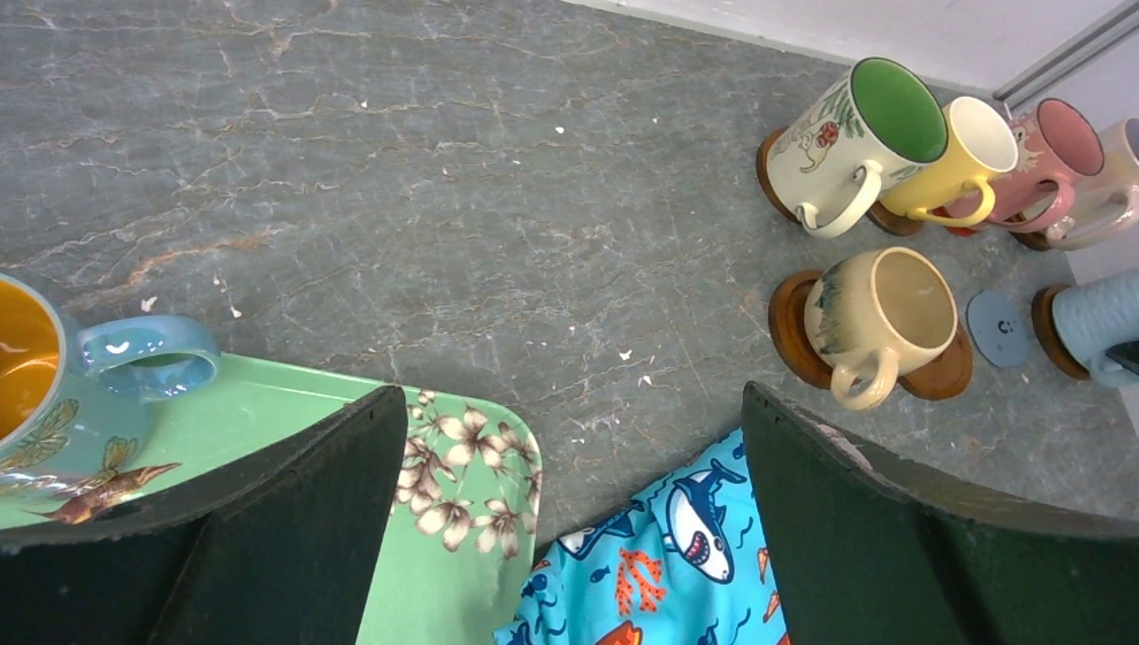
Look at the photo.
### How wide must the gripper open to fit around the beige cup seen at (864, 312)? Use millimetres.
about 112 millimeters

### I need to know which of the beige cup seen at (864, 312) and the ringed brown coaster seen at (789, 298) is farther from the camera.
the ringed brown coaster

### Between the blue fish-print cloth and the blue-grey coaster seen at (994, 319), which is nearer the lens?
the blue fish-print cloth

